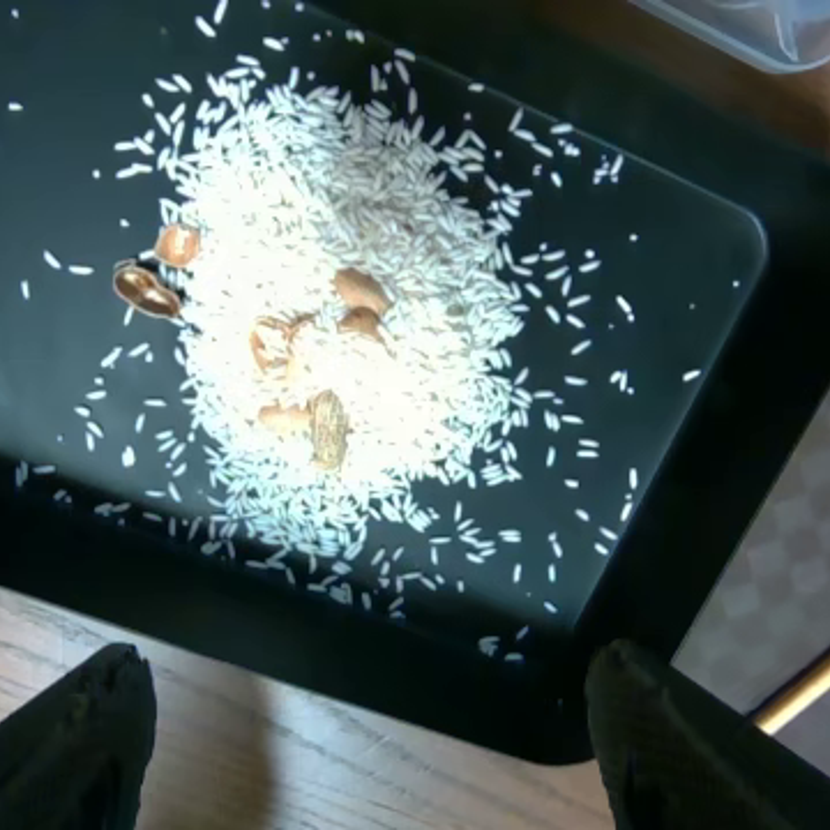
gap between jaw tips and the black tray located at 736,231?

19.5 cm

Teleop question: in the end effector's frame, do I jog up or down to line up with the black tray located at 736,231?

up

